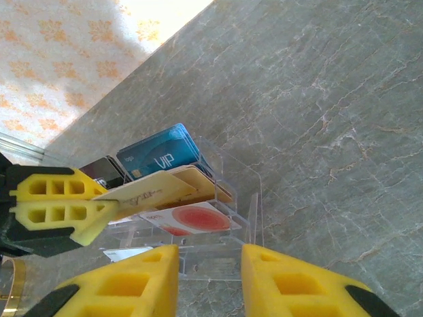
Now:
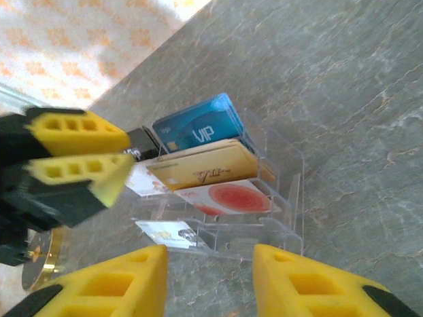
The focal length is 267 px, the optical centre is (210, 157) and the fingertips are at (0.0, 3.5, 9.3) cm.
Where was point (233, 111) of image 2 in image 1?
[190, 139]
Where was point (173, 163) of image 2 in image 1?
[138, 189]
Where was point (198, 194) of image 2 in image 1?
[163, 216]
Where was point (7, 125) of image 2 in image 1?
out of view
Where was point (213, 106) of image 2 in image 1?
[171, 135]
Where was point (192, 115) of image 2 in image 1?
[152, 143]
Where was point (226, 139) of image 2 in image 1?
[185, 165]
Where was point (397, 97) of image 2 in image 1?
[334, 120]
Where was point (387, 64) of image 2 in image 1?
[324, 92]
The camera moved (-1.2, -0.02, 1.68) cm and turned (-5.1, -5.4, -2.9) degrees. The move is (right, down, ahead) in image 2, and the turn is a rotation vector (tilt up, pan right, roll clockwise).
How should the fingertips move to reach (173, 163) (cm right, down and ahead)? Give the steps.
Same point in image 1: (138, 189)
Lens distortion: small
With the camera's turn undone = (138, 189) rotated by (5.1, 5.4, 2.9) degrees = (164, 162)
Parallax in x = 164 - 173 = -9 px, too small to triangulate
Estimated depth ≈ 22.9 cm
Right of the camera = (x - centre x) × depth / focal length = (173 - 210) × 22.9 / 267 = -3.2 cm
Down from the camera = (y - centre y) × depth / focal length = (163 - 157) × 22.9 / 267 = 0.5 cm
Offset = (right, down, depth) - fingertips = (-3.2, 0.5, 22.9) - (0.0, 3.5, 9.3) = (-3.2, -3.0, 13.6) cm
Between the fingers? no
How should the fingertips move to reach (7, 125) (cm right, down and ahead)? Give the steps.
Same point in image 1: out of view, so can't triangulate
Estimated depth ≈ 17.2 cm
Right of the camera ≈ -13.3 cm
Down from the camera ≈ -2.1 cm
Offset = (right, down, depth) - fingertips = (-13.3, -2.1, 17.2) - (0.0, 3.5, 9.3) = (-13.3, -5.6, 7.9) cm
Between the fingers? no
